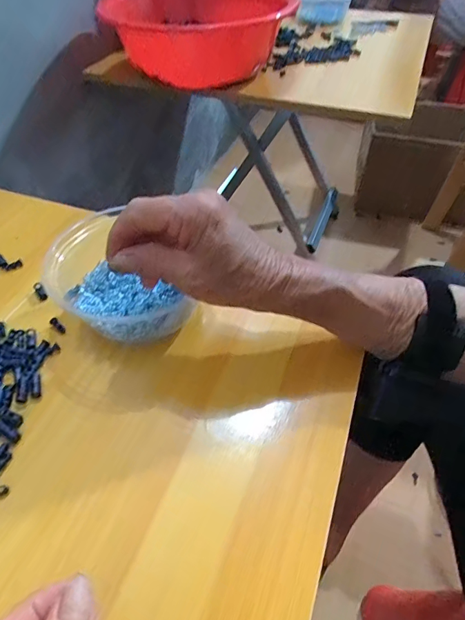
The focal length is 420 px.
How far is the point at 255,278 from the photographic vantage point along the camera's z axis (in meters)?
0.27

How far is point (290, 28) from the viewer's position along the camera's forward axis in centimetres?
92.4

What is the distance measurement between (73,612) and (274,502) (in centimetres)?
13.1

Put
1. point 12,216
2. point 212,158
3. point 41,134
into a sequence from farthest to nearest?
point 212,158 → point 41,134 → point 12,216

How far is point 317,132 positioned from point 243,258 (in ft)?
3.55

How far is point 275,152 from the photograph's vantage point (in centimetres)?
122.0

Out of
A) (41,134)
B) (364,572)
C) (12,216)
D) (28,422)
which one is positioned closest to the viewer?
(28,422)

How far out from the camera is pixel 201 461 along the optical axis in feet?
0.91

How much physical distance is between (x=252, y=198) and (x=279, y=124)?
0.31m

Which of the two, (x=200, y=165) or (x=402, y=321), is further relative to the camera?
(x=200, y=165)

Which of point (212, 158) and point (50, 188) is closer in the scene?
point (50, 188)

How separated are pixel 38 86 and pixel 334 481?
826mm

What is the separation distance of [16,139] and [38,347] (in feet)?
2.02

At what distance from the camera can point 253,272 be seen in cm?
27.5

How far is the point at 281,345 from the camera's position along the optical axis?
1.108 ft

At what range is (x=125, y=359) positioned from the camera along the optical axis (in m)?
0.33

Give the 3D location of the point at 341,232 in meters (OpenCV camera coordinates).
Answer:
(0.340, -0.243, 1.295)

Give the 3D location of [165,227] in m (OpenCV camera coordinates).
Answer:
(-0.043, -0.053, 0.267)

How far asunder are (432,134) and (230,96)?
619 millimetres

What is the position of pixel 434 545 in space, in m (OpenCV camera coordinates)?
(0.331, 0.385, 0.712)

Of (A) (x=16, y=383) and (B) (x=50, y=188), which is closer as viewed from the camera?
(A) (x=16, y=383)

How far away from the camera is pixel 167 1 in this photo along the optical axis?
0.80 metres

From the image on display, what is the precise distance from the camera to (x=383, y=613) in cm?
60.1
